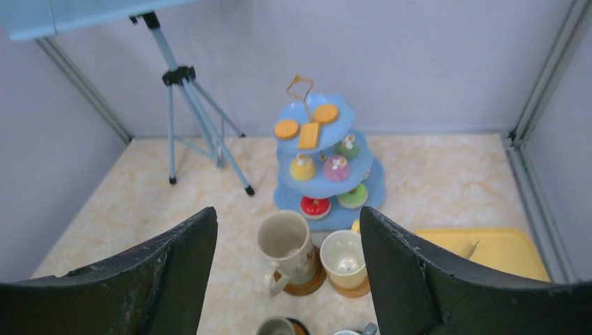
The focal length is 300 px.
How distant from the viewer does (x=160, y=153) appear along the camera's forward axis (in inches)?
37.40

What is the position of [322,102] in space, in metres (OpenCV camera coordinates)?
(0.052, -0.132, 0.591)

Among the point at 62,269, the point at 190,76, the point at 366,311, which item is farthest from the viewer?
the point at 62,269

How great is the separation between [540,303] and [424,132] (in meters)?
0.812

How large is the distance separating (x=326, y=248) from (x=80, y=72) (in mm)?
882

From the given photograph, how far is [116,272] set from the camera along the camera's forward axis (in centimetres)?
6.9

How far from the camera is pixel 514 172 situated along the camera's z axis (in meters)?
0.672

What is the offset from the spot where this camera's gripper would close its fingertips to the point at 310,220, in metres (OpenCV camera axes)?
(0.035, 0.093, 0.522)

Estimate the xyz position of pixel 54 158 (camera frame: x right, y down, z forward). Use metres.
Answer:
(-0.683, -0.030, 0.843)

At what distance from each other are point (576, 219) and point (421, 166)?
0.290 m

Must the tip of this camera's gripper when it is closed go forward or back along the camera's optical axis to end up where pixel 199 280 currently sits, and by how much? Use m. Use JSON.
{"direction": "back", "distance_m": 0.032}

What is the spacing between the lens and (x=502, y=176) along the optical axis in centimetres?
65.5

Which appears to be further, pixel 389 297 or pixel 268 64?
pixel 268 64

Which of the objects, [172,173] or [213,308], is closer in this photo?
[213,308]

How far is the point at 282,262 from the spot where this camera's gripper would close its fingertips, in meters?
0.355

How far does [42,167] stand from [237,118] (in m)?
0.543

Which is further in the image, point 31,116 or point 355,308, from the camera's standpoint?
point 31,116

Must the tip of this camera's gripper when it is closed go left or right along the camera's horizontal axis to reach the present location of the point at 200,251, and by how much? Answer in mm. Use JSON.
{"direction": "left", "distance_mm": 34}

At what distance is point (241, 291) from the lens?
0.607 metres

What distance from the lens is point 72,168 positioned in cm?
89.1

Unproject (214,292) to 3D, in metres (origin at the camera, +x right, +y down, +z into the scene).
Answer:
(-0.168, 0.251, 0.616)

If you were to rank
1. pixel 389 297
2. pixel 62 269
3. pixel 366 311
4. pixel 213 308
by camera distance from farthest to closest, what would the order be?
pixel 62 269 > pixel 213 308 > pixel 366 311 > pixel 389 297

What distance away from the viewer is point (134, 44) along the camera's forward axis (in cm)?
78.1

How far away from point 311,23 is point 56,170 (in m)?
0.806

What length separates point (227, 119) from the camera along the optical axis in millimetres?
845

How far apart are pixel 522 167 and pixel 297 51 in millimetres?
581

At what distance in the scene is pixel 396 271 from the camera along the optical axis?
0.315ft
